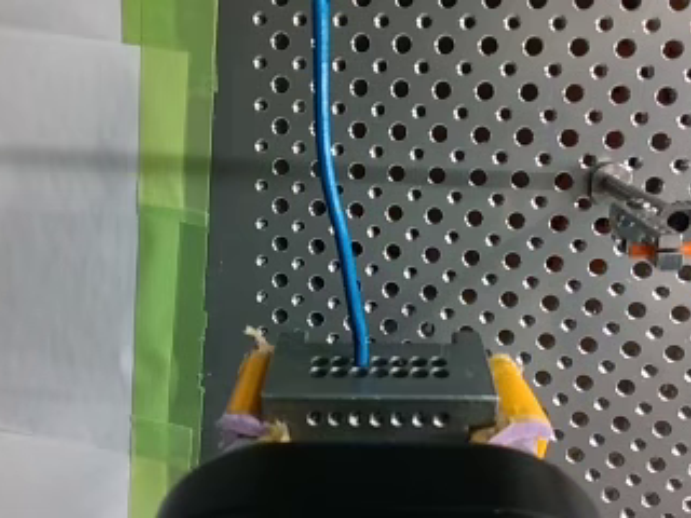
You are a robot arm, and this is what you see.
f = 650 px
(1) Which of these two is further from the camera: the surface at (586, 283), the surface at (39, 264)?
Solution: the surface at (39, 264)
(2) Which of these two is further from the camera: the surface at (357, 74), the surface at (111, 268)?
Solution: the surface at (111, 268)
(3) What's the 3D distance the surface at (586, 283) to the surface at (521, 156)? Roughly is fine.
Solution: approx. 7 cm
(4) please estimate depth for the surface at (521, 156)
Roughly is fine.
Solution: approx. 31 cm
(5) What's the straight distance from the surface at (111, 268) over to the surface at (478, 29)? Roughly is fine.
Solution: approx. 23 cm
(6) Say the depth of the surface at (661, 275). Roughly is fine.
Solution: approx. 31 cm
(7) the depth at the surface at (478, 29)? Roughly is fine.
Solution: approx. 30 cm
